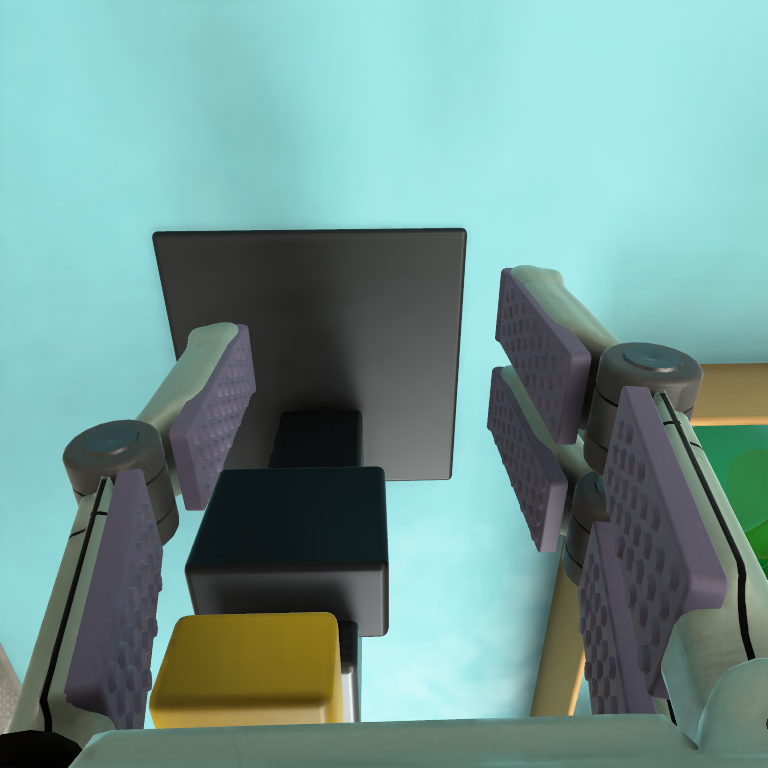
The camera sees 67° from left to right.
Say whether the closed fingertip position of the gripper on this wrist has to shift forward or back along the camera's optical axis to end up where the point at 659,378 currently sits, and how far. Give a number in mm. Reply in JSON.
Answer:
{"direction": "back", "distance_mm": 46}

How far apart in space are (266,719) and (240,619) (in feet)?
0.051

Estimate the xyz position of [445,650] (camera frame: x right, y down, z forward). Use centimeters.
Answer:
(3.0, 13.0, 28.1)

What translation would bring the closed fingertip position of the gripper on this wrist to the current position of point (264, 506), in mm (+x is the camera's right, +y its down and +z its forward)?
(-27, 29, 8)

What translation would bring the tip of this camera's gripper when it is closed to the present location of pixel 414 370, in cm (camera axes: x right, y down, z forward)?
(1.3, -0.5, 7.4)

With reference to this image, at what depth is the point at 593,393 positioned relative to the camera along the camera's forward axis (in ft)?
0.313

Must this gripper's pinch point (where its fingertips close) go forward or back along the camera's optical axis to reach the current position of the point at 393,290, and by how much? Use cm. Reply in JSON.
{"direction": "forward", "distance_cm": 6.0}

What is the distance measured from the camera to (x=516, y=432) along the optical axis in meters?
0.125

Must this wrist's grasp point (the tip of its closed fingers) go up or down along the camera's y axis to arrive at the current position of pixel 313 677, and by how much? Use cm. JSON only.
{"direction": "down", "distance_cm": 4.1}

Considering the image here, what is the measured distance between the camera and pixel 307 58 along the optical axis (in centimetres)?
15.9

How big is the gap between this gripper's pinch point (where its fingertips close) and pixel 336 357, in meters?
0.073

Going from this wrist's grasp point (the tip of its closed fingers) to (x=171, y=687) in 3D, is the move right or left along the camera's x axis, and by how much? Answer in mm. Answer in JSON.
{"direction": "left", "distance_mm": 28}

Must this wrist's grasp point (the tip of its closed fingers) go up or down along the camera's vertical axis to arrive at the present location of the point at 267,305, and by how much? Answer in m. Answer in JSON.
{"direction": "up", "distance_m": 0.027}

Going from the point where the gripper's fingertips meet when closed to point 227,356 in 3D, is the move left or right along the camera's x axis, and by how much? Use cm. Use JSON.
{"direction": "left", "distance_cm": 3.2}

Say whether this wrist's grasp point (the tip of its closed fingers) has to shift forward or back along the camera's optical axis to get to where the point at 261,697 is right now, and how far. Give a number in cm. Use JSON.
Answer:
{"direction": "back", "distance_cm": 5.1}

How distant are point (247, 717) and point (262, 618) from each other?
14 millimetres

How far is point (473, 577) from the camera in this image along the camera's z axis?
257mm

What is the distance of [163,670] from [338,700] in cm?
2.7

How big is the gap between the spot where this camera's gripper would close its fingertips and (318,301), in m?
0.070

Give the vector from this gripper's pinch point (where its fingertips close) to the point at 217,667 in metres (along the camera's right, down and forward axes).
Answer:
(-0.022, 0.041, -0.047)
